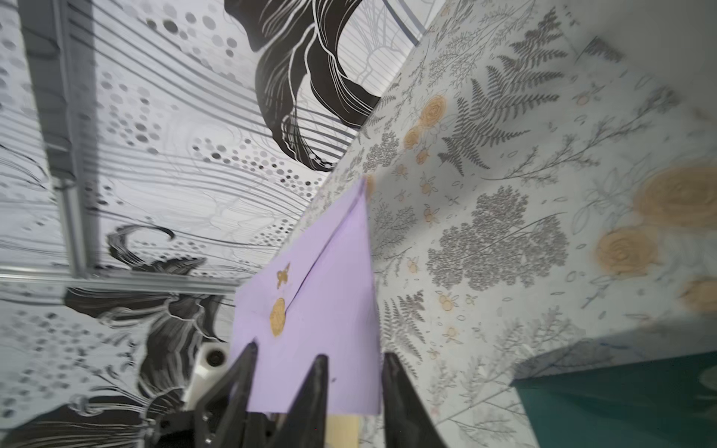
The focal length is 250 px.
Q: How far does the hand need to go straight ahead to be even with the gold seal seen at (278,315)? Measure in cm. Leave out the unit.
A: 8
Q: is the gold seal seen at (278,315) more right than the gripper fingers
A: No
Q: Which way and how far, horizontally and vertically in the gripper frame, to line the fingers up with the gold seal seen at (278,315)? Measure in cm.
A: 6 to the left, 6 down
